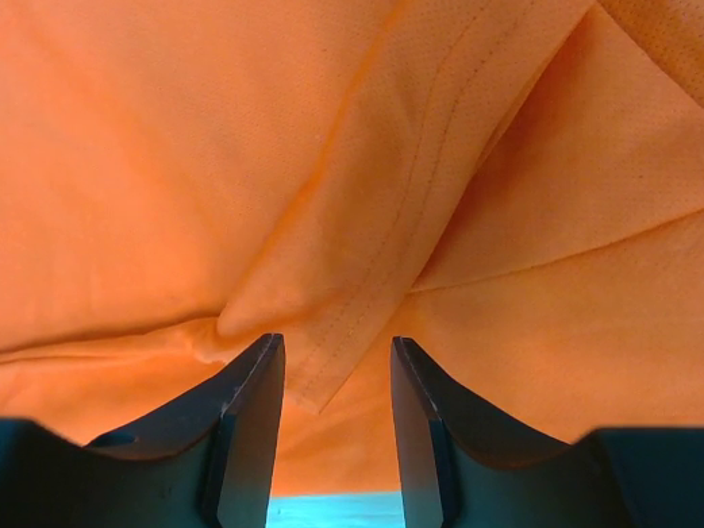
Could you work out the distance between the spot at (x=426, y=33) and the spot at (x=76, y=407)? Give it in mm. roughly 258 millimetres
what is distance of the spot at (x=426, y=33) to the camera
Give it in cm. roughly 13.1 centimetres
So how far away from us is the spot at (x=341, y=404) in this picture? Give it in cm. roughly 20.3 centimetres
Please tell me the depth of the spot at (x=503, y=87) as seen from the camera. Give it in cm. roughly 12.9 centimetres
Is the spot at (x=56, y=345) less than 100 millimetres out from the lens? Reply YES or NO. NO
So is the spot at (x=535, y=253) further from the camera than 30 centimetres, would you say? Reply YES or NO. NO
